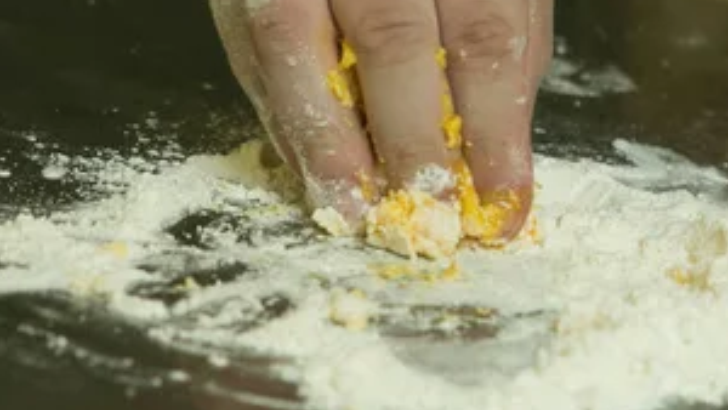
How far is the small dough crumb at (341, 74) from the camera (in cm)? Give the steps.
Opposite edges: (343, 41), (348, 108)
Actual size ~ 2.7 cm
Size in pixels = sqrt((348 - 343)**2 + (108 - 41)**2) = 67 px
Focal length ~ 1690 px
Distance = focal length * actual size / size in pixels = 1690 * 2.7 / 67 = 68.1 cm
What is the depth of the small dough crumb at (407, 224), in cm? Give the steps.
Opposite edges: (365, 224), (461, 224)
Actual size ~ 3.7 cm
Size in pixels = 461 - 365 = 96 px
Distance = focal length * actual size / size in pixels = 1690 * 3.7 / 96 = 65.1 cm
